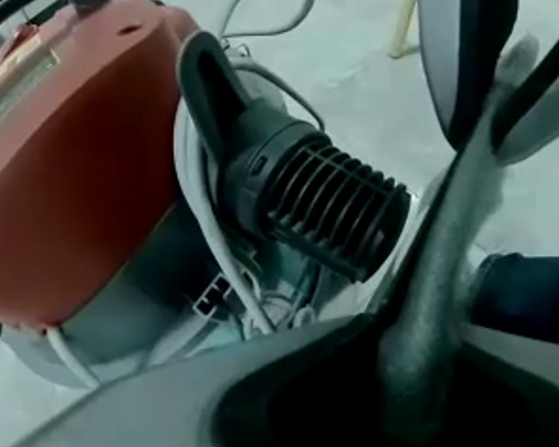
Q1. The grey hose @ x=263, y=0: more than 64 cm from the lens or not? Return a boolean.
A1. true

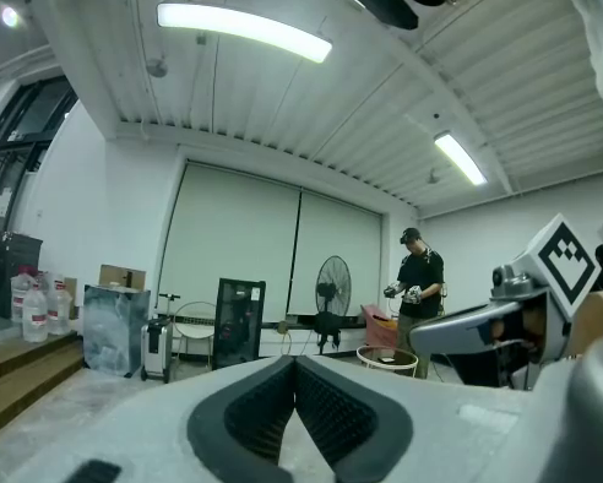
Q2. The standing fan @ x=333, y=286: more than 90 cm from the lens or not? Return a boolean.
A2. true

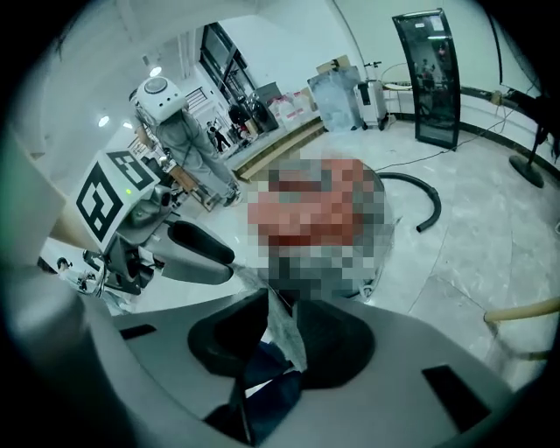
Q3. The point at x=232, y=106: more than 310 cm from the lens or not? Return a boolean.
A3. true

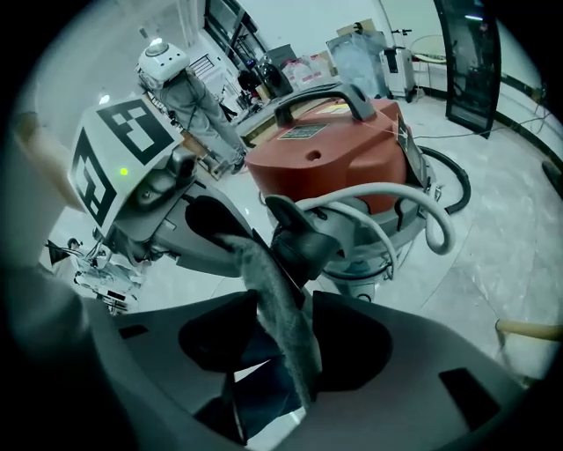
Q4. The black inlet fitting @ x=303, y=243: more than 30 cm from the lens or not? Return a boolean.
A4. false

